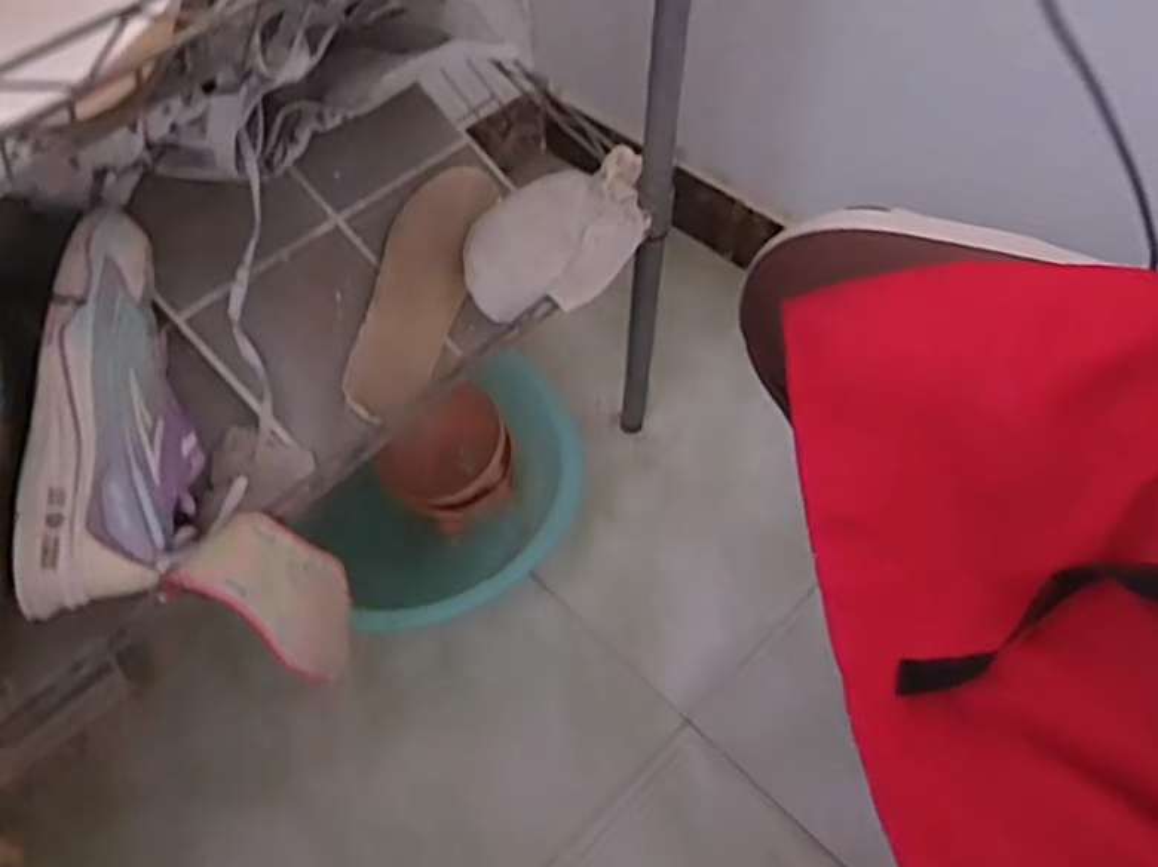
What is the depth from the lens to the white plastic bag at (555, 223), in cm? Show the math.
Edges: (466, 288), (646, 213)
Actual size across the view: about 15.7 cm
Size in pixels = sqrt((646 - 466)^2 + (288 - 213)^2) = 195 px
Focal length: about 920 px
Depth = focal length * actual size / size in pixels = 920 * 15.7 / 195 = 74.1 cm
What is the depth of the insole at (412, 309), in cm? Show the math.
Edges: (460, 165), (373, 423)
Actual size across the view: about 21.5 cm
Size in pixels = sqrt((460 - 373)^2 + (423 - 165)^2) = 272 px
Depth = focal length * actual size / size in pixels = 920 * 21.5 / 272 = 72.7 cm
